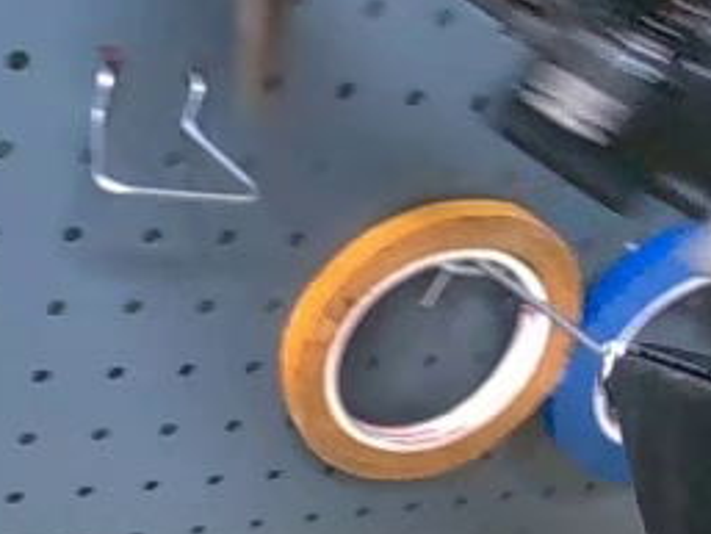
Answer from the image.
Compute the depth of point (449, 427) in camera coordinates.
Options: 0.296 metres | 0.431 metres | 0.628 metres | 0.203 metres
0.431 metres
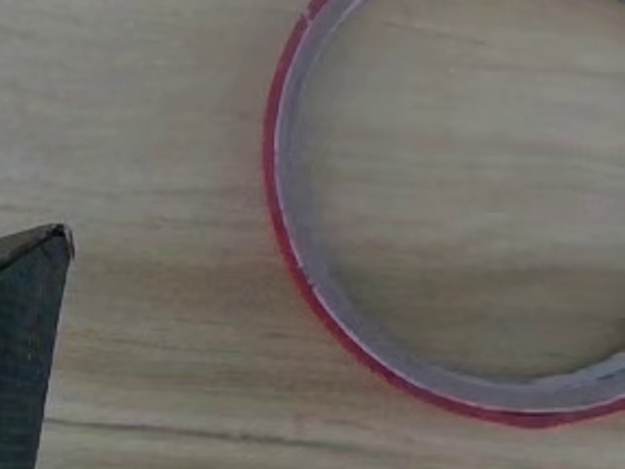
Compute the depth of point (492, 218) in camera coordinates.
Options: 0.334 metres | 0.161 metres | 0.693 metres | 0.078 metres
0.161 metres
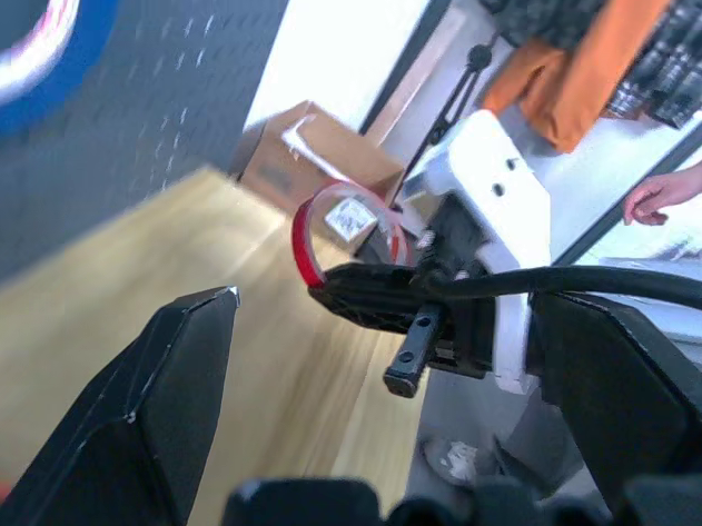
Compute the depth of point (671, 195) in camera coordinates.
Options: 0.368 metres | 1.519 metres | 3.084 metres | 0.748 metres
0.748 metres
